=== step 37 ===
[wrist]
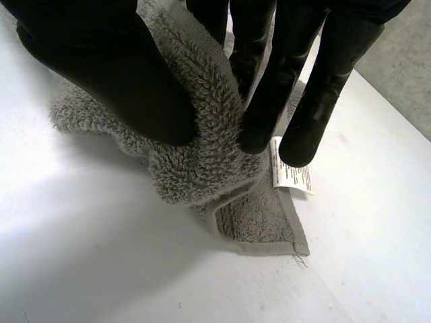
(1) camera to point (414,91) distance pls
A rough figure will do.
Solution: about 22 in
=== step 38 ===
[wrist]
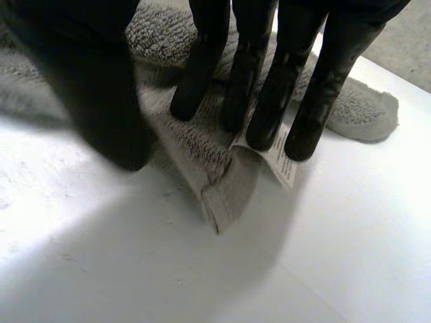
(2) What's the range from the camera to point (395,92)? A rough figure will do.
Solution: about 17 in
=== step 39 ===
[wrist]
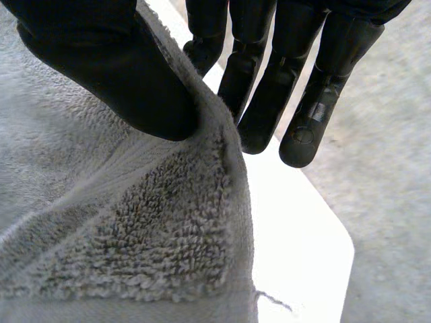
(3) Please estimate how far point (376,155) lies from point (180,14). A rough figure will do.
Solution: about 24 in
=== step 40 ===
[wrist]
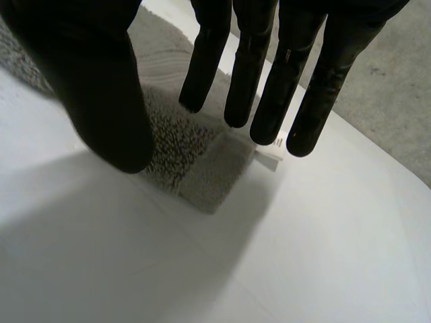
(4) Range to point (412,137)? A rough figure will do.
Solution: about 21 in
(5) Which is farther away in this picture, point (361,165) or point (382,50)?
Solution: point (382,50)
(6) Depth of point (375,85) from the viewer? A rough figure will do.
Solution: about 21 in
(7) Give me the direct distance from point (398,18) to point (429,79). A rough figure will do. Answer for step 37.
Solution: about 6 in
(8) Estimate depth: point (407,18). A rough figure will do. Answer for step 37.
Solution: about 21 in
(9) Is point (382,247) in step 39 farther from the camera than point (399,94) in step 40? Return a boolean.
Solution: true
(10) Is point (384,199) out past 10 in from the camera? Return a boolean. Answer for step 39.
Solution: true
